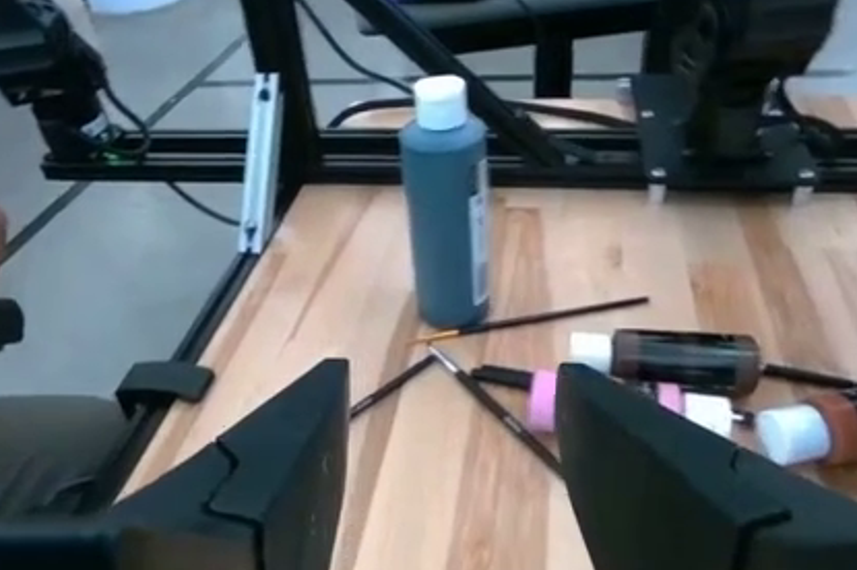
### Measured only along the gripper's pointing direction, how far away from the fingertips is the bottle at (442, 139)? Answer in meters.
~0.274 meters

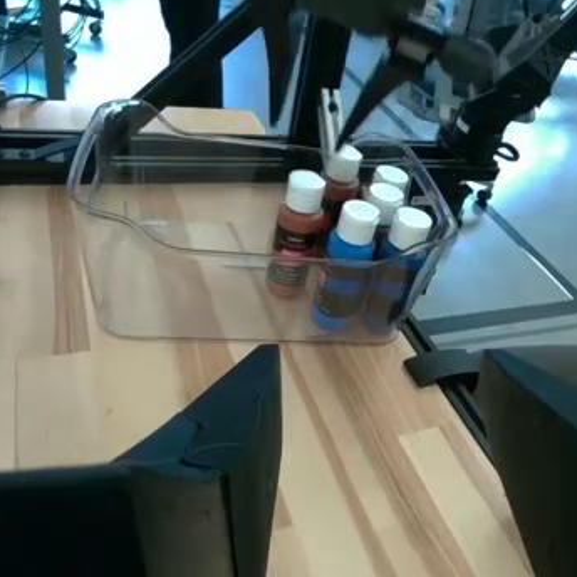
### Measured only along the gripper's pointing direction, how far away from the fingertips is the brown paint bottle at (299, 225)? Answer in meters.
~0.289 meters

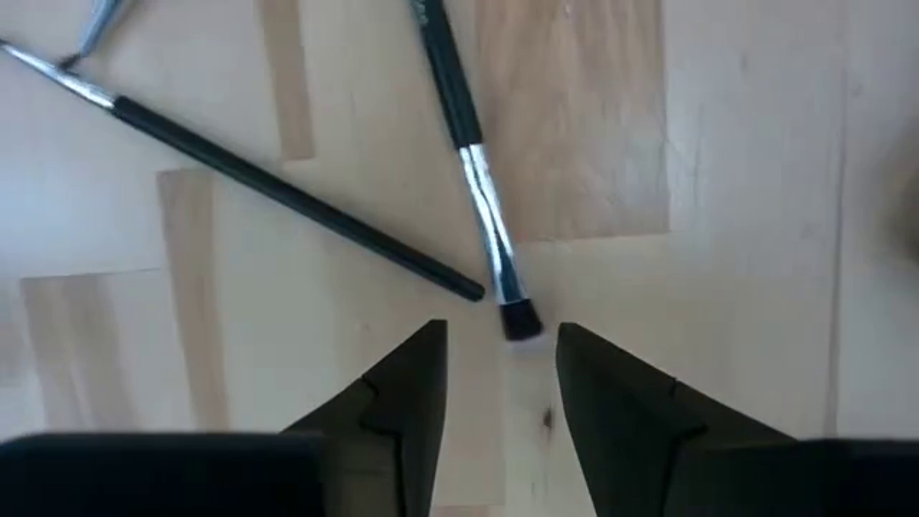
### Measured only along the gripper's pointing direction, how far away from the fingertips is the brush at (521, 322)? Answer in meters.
~0.014 meters

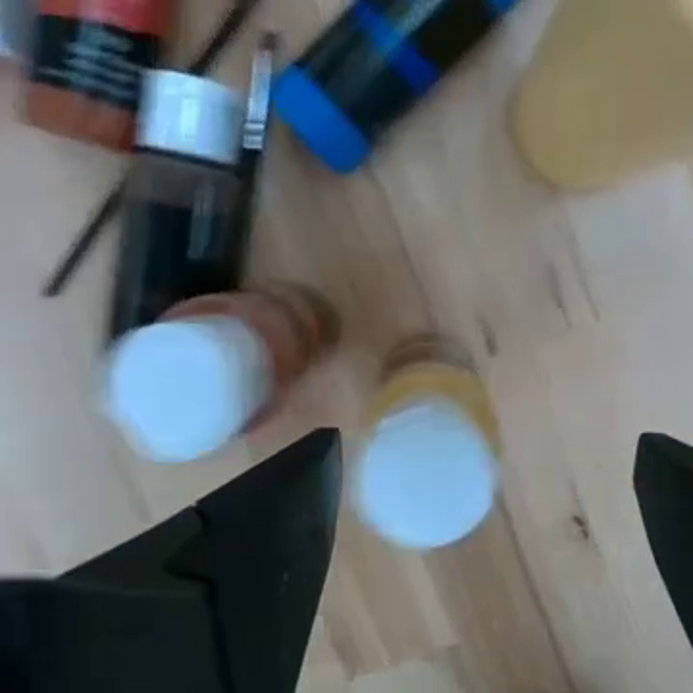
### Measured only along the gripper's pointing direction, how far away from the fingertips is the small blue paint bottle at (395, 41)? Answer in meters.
~0.094 meters

